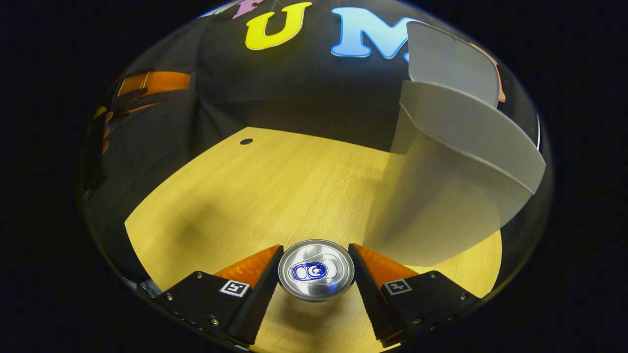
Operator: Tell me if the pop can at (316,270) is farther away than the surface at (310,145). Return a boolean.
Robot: false
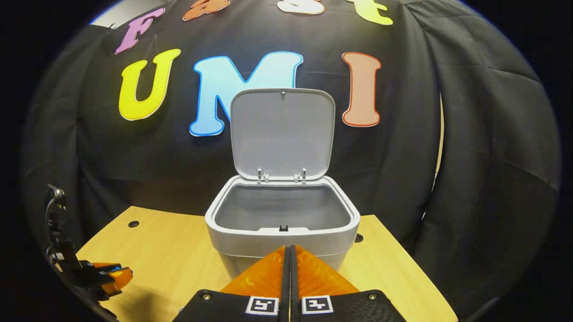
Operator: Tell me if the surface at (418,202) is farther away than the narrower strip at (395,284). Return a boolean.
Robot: true
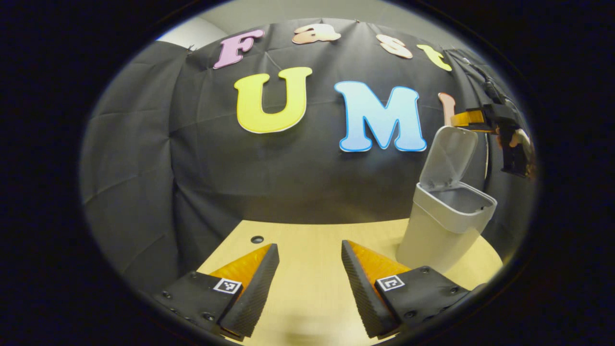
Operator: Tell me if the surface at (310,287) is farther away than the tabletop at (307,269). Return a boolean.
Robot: false
